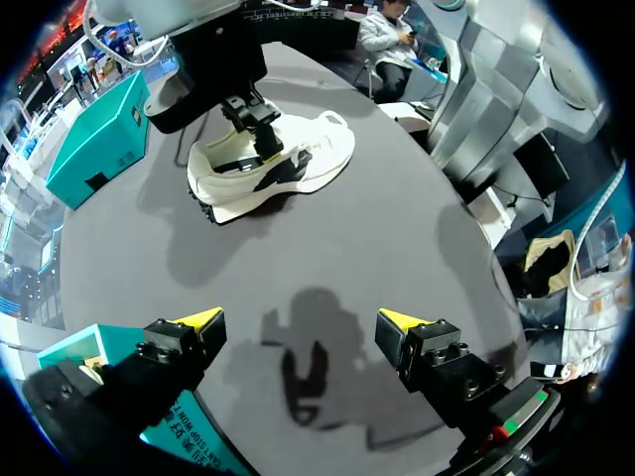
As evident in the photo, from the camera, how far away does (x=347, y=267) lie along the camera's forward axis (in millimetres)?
302

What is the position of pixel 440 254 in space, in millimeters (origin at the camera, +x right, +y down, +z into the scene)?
(230, 32, 319)

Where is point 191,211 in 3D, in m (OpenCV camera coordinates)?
(-0.202, -0.042, 0.320)

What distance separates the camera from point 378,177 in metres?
0.370

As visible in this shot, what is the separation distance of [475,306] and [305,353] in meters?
0.318

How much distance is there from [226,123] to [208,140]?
2.49 inches

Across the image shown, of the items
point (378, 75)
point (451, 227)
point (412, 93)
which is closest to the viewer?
point (451, 227)

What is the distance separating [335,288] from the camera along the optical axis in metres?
0.289

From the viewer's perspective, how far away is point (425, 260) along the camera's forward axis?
1.026ft

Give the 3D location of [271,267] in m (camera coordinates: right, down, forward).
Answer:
(-0.055, 0.044, 0.295)

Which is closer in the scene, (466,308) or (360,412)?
(360,412)

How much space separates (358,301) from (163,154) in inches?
19.71

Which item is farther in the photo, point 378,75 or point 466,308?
point 378,75

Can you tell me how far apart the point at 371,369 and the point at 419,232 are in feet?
0.779

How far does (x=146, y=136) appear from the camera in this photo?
0.392 meters

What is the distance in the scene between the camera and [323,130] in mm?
308

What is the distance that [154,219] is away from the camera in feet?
1.012

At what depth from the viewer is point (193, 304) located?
26.3 centimetres

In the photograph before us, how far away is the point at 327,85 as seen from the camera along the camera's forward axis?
496 mm

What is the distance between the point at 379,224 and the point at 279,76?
0.549m

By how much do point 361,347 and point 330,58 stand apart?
2894 mm

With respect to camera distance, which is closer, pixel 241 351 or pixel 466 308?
pixel 241 351

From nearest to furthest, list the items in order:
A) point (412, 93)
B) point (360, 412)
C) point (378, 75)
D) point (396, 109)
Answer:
point (360, 412) → point (396, 109) → point (412, 93) → point (378, 75)
